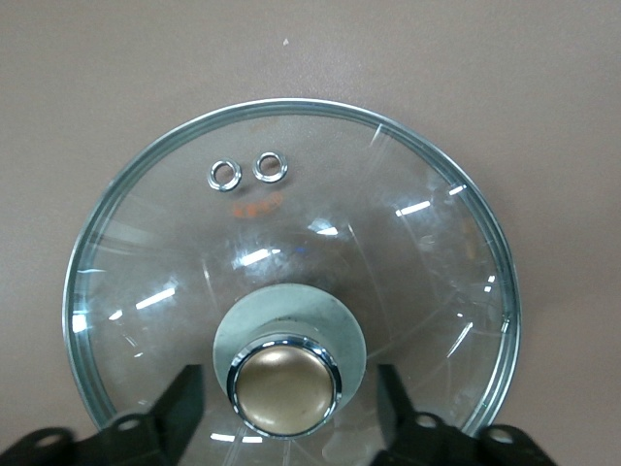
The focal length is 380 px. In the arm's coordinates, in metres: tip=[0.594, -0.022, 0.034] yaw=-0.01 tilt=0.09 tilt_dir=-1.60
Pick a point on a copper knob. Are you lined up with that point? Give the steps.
Copper knob: at (284, 388)
Spot straight below the gripper: (289, 379)
Error right in the picture ≈ 0.001 m
Error up in the picture ≈ 0.017 m, after correcting for the viewing angle (in raw pixels, the point is below the landing spot)
Picture right, in the arm's axes = (cos(yaw), sin(yaw)) = (cos(-0.01), sin(-0.01)) = (1.000, -0.010)
Picture up, in the arm's axes = (-sin(yaw), cos(yaw)) = (0.010, 1.000)
Move = error right · picture right + error up · picture up = 0.001 · (1.000, -0.010) + 0.017 · (0.010, 1.000) = (0.001, 0.017) m
New position = tip + move = (0.594, -0.022) + (0.001, 0.017) = (0.595, -0.005) m
Length of the move = √(0.001² + 0.017²) = 0.017 m
Lined up (within 0.02 m)? 0.017 < 0.02, so yes
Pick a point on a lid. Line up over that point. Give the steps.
Lid: at (290, 213)
Spot straight below the gripper: (289, 379)
Error right in the picture ≈ 0.000 m
Error up in the picture ≈ 0.069 m
Picture right, in the arm's axes = (cos(yaw), sin(yaw)) = (cos(-0.01), sin(-0.01)) = (1.000, -0.010)
Picture up, in the arm's axes = (-sin(yaw), cos(yaw)) = (0.010, 1.000)
Move = error right · picture right + error up · picture up = 0.000 · (1.000, -0.010) + 0.069 · (0.010, 1.000) = (0.001, 0.069) m
New position = tip + move = (0.594, -0.022) + (0.001, 0.069) = (0.595, 0.047) m
Length of the move = √(0.001² + 0.069²) = 0.069 m
Lined up before the move (within 0.02 m)? 0.069 ≥ 0.02, so no
